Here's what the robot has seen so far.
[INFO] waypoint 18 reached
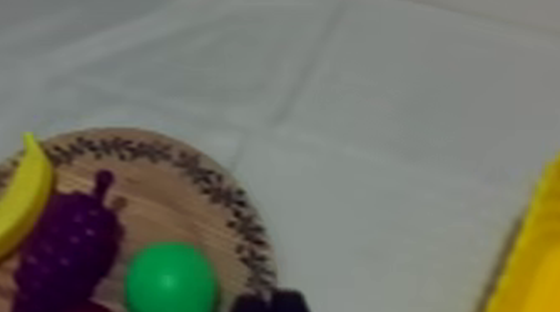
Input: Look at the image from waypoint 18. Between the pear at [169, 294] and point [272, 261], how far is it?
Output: 8.9 cm
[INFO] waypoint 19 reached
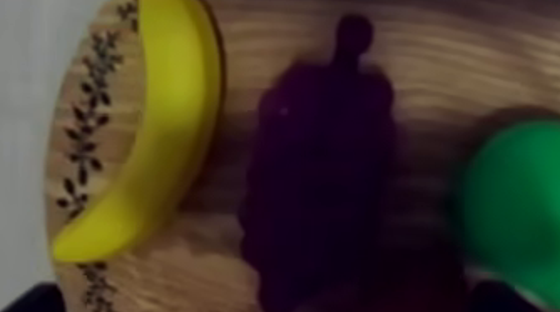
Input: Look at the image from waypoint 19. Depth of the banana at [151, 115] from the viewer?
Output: Close to 27.4 cm.
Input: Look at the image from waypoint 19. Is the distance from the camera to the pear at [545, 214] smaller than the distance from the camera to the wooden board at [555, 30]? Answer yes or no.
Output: Yes.
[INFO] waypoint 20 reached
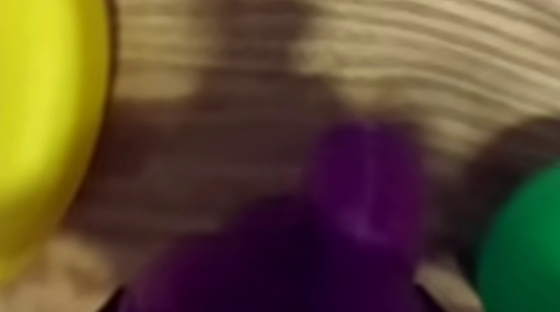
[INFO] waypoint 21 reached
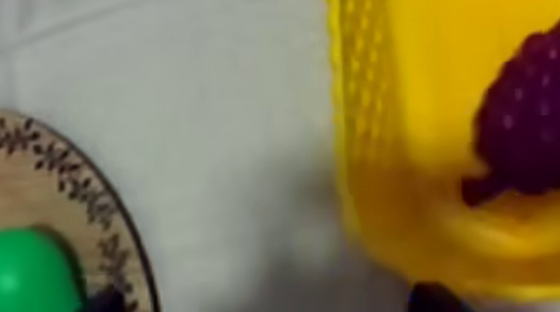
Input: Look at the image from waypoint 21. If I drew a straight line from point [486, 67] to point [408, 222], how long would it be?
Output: I get 10.5 cm.
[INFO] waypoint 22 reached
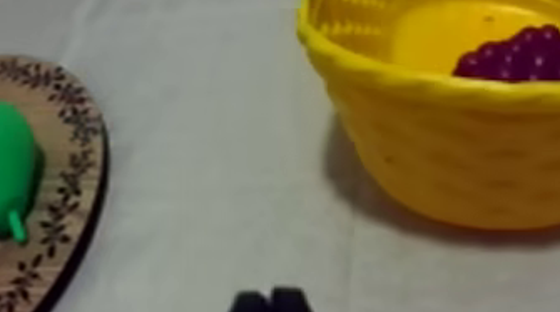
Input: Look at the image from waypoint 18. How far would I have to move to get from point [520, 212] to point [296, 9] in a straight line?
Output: Around 29.8 cm.
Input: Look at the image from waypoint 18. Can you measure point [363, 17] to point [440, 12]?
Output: 7.7 cm or so.
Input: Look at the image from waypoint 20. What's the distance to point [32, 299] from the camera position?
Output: 21.2 cm.
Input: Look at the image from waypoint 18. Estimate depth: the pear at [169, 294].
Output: Estimated at 41.4 cm.
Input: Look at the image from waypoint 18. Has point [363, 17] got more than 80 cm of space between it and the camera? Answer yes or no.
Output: No.
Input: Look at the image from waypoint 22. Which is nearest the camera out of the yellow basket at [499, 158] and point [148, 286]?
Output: It's the yellow basket at [499, 158].
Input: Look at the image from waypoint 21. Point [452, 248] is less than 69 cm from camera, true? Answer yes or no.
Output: Yes.
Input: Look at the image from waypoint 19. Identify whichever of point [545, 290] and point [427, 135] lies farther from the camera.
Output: I think point [427, 135].
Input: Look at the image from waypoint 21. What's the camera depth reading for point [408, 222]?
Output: Depth: 31.7 cm.
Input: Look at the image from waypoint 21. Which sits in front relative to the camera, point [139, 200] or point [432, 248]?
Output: Point [432, 248] is the nearer one.
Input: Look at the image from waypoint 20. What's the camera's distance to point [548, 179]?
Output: The camera is 14.6 cm from point [548, 179].
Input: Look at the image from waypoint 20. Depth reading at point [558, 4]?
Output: 16.4 cm, roughly.
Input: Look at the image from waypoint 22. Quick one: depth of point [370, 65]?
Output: Approximately 24.2 cm.
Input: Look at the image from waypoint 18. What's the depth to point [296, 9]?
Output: Point [296, 9] sits about 63.6 cm away.
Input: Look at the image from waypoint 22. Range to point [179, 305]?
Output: The camera is 30.9 cm from point [179, 305].
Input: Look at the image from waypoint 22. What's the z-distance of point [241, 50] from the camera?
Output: Somewhere near 44.0 cm.
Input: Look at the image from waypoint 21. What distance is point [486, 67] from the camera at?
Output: Looks like 35.2 cm.
